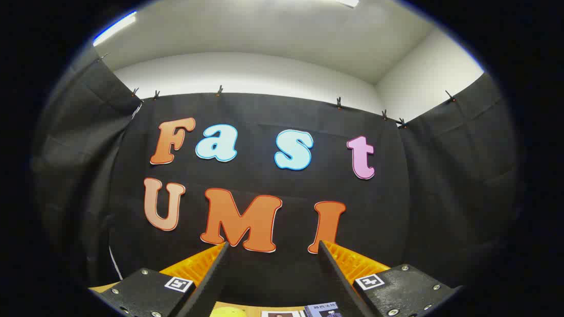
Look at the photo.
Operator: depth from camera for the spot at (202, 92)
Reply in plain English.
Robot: The spot at (202, 92) sits 1.109 metres from the camera.
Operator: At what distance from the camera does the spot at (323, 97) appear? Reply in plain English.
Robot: From where the picture was taken, the spot at (323, 97) is about 2.268 metres away.
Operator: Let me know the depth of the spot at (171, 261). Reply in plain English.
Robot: The spot at (171, 261) appears at a camera distance of 0.585 metres.
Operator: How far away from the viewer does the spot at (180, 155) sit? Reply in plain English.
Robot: In this image, the depth of the spot at (180, 155) is roughly 0.816 metres.
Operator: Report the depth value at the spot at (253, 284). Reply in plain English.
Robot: The distance from the camera to the spot at (253, 284) is 0.576 metres.
